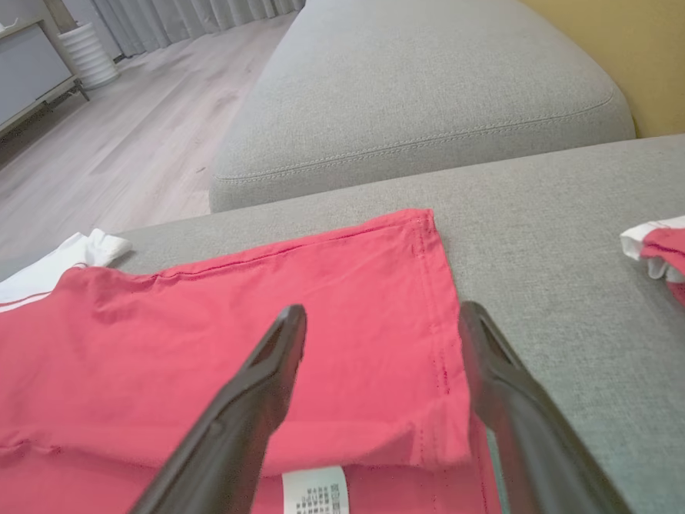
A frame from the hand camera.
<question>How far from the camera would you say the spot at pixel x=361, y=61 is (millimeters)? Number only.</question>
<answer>578</answer>
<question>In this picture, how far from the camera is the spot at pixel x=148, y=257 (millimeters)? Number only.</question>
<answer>324</answer>
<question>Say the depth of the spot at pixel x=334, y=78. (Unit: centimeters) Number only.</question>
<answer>56</answer>
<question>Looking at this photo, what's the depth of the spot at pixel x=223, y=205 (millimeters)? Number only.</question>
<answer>510</answer>
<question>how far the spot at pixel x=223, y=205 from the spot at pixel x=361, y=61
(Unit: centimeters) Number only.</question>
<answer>30</answer>
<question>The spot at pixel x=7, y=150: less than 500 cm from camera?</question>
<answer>Yes.</answer>
